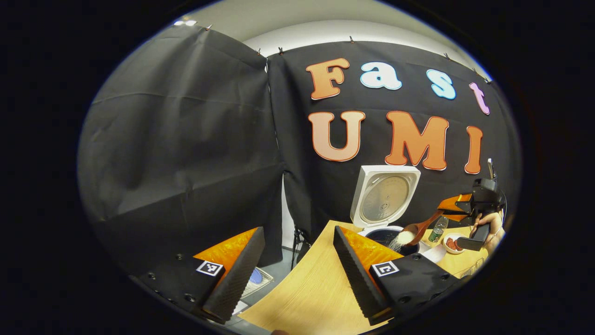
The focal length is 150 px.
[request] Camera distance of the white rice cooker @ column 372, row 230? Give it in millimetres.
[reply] 465 mm
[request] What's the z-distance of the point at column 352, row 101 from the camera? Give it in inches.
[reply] 26.4 in
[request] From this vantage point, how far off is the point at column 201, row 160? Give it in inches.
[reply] 19.5 in
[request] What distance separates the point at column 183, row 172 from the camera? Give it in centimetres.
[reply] 42.7 cm
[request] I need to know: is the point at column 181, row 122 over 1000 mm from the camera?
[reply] no
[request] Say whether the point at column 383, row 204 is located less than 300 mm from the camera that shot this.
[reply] no
